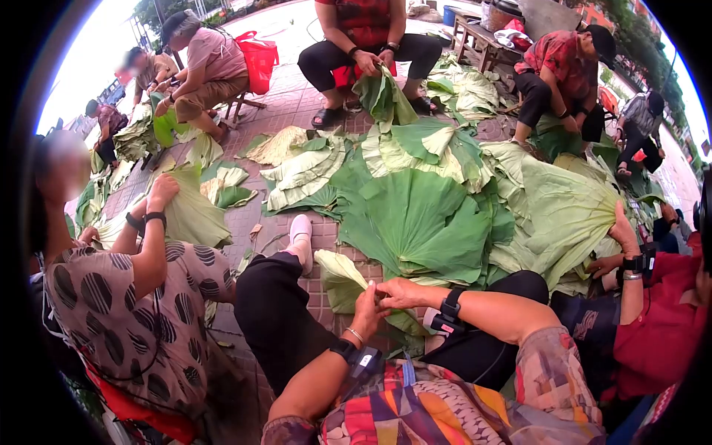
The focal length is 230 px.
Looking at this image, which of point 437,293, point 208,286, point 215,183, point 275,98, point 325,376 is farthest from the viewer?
point 275,98

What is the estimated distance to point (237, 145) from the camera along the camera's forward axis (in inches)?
41.90

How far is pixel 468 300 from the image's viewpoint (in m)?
0.351

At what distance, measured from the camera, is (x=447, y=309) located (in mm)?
370

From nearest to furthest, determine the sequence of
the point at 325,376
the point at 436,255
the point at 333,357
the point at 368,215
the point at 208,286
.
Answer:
the point at 325,376 → the point at 333,357 → the point at 208,286 → the point at 436,255 → the point at 368,215

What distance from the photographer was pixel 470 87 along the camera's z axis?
50.72 inches

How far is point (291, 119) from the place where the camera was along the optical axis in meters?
1.153

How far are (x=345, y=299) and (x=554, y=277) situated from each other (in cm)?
60.1

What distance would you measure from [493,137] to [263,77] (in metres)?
1.361

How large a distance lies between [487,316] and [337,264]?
1.287ft

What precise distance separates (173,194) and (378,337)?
0.750 m

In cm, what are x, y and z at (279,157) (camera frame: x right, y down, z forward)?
(-44.5, -30.6, 99.9)

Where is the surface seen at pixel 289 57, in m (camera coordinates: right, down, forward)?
(-0.750, -1.488, 1.571)

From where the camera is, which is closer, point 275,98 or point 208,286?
point 208,286

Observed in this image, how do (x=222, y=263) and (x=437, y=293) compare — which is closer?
(x=437, y=293)

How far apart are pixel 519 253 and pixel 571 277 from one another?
34.3 centimetres

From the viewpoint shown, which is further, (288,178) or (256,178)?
(256,178)

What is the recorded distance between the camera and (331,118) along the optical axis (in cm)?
113.0

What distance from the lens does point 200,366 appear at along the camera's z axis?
33.9 centimetres

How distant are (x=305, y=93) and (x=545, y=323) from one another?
162.4 cm

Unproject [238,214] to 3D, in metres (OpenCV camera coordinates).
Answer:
(-0.587, -0.028, 0.873)

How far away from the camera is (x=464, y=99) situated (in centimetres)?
115.1

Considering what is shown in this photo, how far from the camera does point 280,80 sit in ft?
4.548
